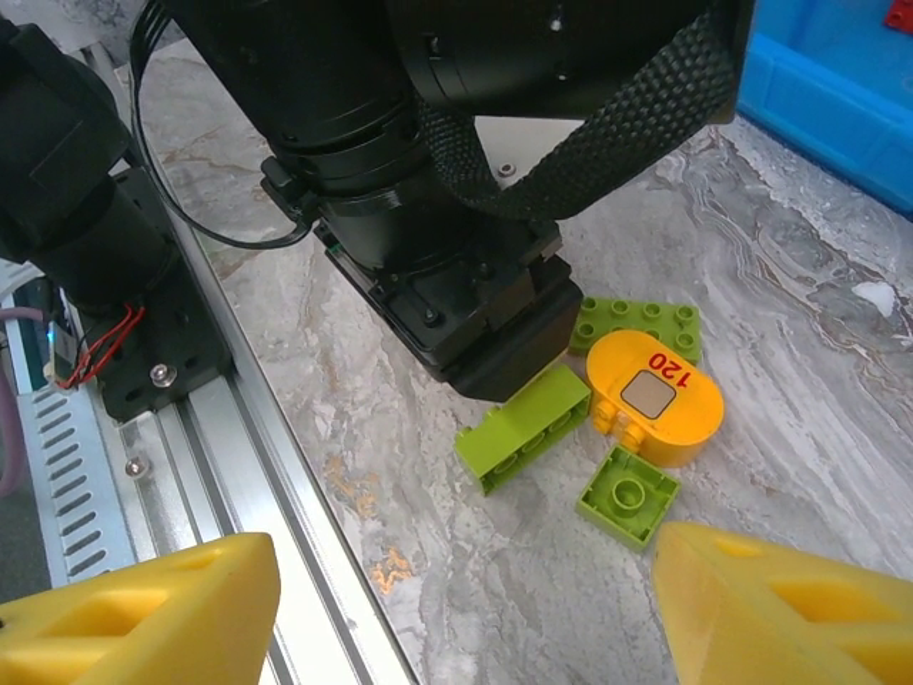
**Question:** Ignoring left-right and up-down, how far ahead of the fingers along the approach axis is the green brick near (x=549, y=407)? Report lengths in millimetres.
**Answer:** Approximately 140 mm.

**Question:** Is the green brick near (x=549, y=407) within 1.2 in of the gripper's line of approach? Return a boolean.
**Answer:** false

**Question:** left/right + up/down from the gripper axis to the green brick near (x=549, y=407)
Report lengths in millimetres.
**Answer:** Right by 40 mm; down by 58 mm.

